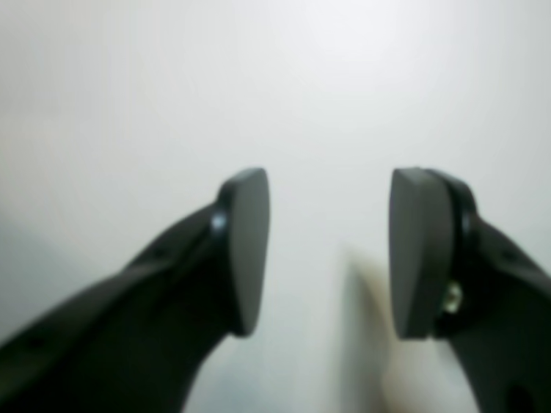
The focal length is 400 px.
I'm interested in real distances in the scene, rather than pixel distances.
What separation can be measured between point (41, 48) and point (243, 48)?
143 mm

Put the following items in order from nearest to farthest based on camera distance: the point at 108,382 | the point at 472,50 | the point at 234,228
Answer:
the point at 108,382
the point at 234,228
the point at 472,50

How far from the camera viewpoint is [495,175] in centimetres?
14.5

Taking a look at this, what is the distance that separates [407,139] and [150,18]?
0.149 metres

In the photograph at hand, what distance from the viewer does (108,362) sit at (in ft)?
0.214

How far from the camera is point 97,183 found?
24.8 centimetres

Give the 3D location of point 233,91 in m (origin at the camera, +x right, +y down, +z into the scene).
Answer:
(-0.019, -0.055, 0.198)

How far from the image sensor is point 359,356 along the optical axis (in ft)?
0.585

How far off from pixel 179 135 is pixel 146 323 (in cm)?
15.6

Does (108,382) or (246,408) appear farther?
(246,408)

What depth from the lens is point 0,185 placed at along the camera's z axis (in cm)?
29.1

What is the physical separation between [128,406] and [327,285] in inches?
4.87

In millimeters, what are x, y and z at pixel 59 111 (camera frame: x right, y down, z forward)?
(-126, -56, 259)

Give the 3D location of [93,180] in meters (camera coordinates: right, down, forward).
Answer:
(-0.104, -0.014, 0.250)

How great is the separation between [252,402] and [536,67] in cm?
20.2

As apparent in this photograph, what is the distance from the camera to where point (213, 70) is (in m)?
0.203

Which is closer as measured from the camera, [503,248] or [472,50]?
[503,248]

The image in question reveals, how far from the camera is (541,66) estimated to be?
136mm

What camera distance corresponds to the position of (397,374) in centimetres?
17.1

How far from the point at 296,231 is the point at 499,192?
0.089 metres

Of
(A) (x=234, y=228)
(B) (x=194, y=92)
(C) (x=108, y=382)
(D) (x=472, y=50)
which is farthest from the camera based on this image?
(B) (x=194, y=92)

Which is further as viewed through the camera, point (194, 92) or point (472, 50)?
point (194, 92)

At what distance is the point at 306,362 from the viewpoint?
7.55 inches
